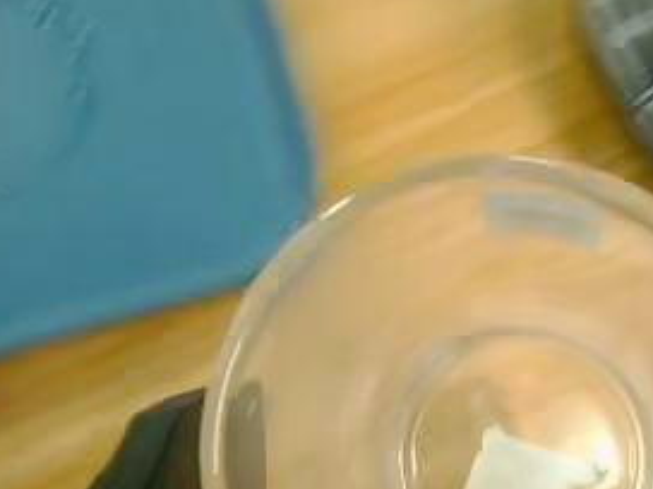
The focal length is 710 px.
[request] Distance of the surface at x=32, y=439 from the lens?
A. 0.098 m
B. 0.066 m
C. 0.145 m
D. 0.214 m
[reply] D. 0.214 m
[request] What's the distance from my viewpoint to the surface at x=651, y=44?
A. 0.131 m
B. 0.200 m
[reply] B. 0.200 m
[request] Could you estimate how far the surface at x=68, y=432 is from the camera?
A. 0.213 m
B. 0.448 m
[reply] A. 0.213 m
[request] For the log: distance between the surface at x=32, y=439 and the surface at x=584, y=89?
A. 0.191 m
B. 0.122 m
C. 0.078 m
D. 0.050 m
[reply] A. 0.191 m
[request] Guess how far the surface at x=118, y=394 is from the lens.
A. 0.215 m
B. 0.365 m
[reply] A. 0.215 m
